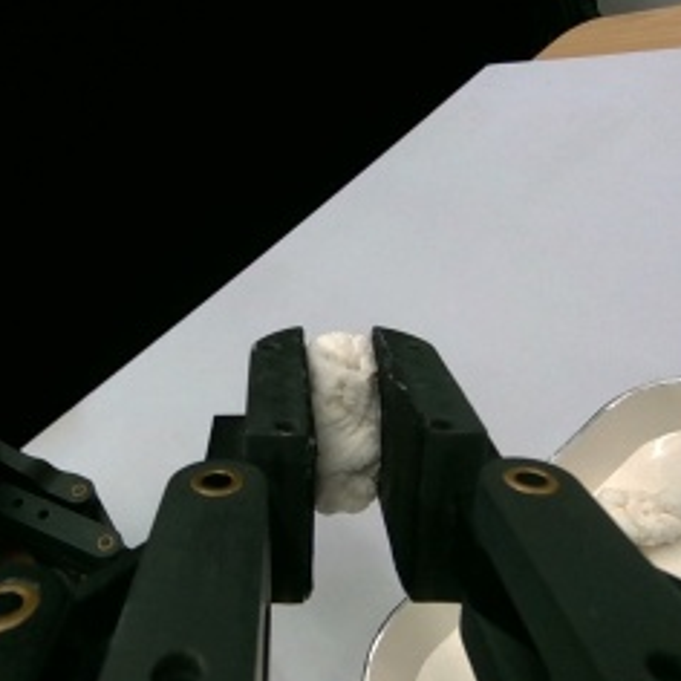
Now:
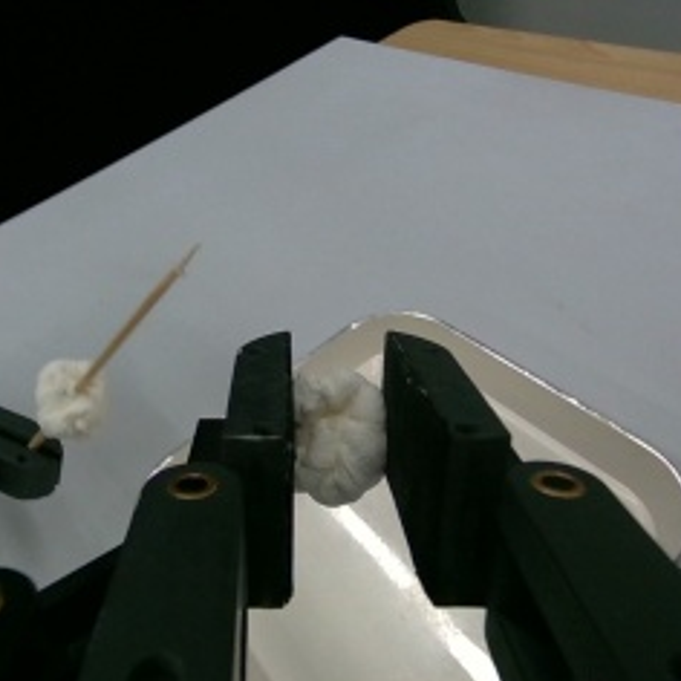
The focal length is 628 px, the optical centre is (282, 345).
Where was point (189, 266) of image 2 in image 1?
hidden
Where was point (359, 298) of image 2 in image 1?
[594, 366]
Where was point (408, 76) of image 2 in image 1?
[581, 85]
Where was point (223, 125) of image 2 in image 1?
[372, 189]
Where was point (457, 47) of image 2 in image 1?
[634, 39]
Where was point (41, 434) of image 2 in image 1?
hidden
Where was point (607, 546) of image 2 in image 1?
on the gripper
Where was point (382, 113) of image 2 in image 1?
[559, 134]
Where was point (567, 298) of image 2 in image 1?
out of view
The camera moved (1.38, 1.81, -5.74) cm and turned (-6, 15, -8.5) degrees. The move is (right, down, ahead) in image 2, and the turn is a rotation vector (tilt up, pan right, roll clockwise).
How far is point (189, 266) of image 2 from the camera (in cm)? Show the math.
In image 1: hidden, so can't triangulate
Depth by eye ≈ 38.2 cm
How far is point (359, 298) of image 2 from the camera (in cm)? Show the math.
In image 1: (594, 366)
Lens distortion: small
With the camera's turn undone = (594, 366) rotated by (6, -15, 8.5) degrees = (408, 331)
Parallax in x = 408 - 359 = 49 px
Pixels from centre = 408 - 282 = 126 px
Depth = (focal length * move right - pixels from centre * move ahead) / parallax = (628 * 1.38 - 126 * (-5.74)) / 49 = (866.64 - (-723.24)) / 49 = 1589.88 / 49 = 32.4 cm
